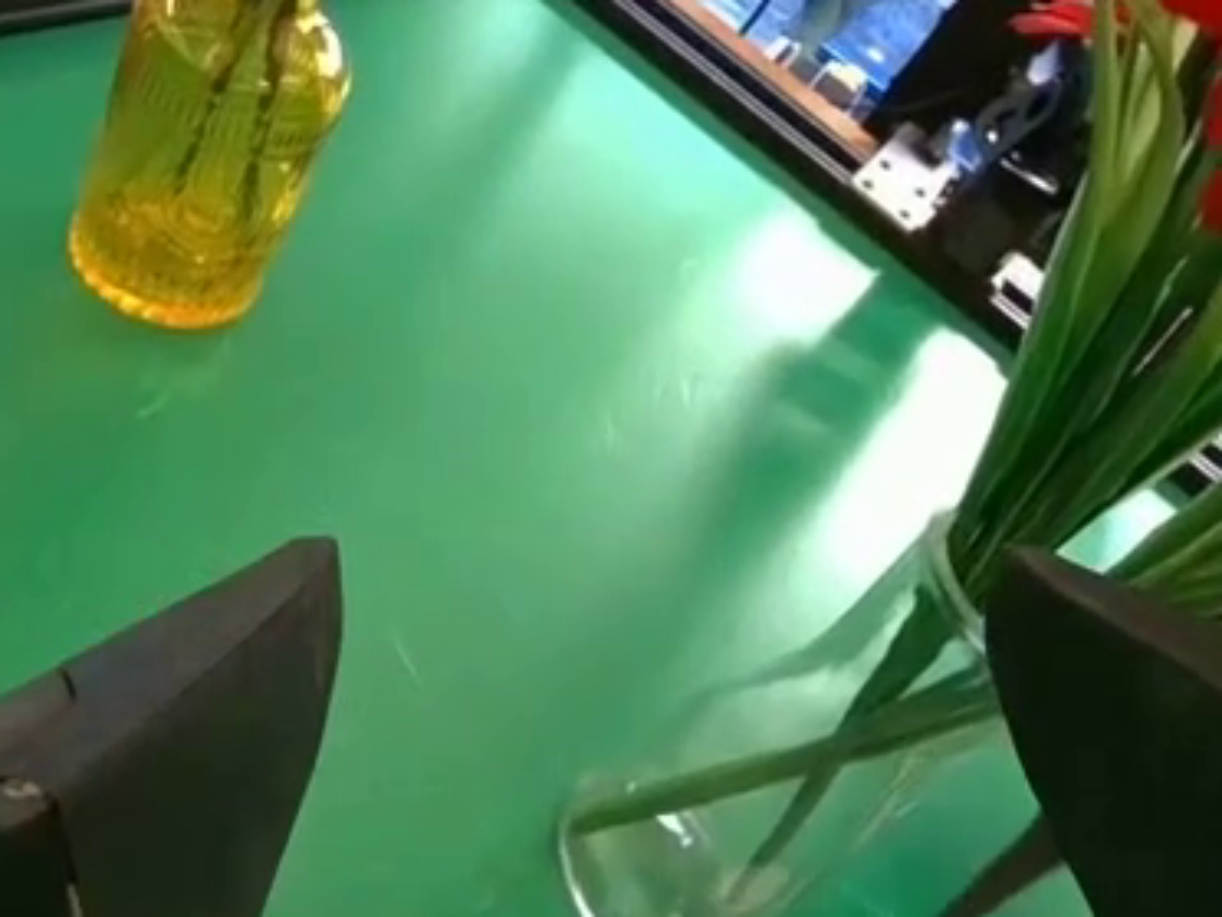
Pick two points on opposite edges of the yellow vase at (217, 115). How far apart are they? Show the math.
Physical span ≈ 5.8 cm
Opposite edges: (116, 72), (312, 156)
Span in the image = √((312 − 116)² + (156 − 72)²) = 213 px
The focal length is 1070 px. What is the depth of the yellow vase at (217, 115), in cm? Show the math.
Distance = focal length × physical span / span in the image = 1070 × 5.8 / 213 = 29.1 cm
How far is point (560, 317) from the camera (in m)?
0.477
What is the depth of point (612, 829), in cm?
30.6
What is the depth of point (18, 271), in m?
0.345
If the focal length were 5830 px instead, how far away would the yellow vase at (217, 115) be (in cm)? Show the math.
Distance = focal length × physical span / span in the image = 5830 × 5.8 / 213 = 158.8 cm
